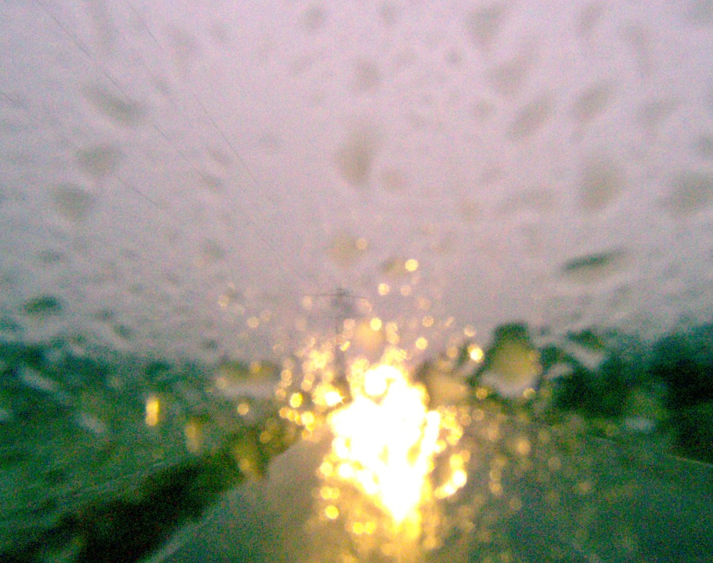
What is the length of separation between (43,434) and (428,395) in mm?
40524

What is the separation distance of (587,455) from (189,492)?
804 centimetres

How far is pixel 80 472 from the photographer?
90.4 ft

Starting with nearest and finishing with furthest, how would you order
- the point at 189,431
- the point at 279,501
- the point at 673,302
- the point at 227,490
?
1. the point at 673,302
2. the point at 279,501
3. the point at 227,490
4. the point at 189,431

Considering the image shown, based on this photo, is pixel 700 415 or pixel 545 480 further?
pixel 700 415

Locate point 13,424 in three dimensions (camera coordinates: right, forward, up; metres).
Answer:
(-40.65, 60.82, -17.07)

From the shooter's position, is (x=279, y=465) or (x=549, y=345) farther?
(x=549, y=345)

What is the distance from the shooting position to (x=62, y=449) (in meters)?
37.5

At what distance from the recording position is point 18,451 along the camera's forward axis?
121 feet

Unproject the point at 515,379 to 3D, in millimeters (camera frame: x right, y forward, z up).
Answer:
(12958, 41186, -7920)

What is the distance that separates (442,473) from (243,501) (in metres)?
3.56

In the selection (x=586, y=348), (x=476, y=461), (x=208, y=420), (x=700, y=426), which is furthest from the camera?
(x=208, y=420)

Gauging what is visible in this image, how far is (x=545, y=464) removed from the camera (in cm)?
968

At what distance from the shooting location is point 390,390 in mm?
25310

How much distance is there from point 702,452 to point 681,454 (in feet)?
1.36

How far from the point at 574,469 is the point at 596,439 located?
17.3ft

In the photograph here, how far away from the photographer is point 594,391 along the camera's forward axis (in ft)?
128

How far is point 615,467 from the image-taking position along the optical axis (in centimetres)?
917

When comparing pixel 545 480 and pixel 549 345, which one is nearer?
pixel 545 480

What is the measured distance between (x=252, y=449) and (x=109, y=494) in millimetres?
12642

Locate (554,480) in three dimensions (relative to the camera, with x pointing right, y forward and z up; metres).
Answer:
(3.27, 7.97, -3.22)

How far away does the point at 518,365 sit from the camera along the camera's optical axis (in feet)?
142

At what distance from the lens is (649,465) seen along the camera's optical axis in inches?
359
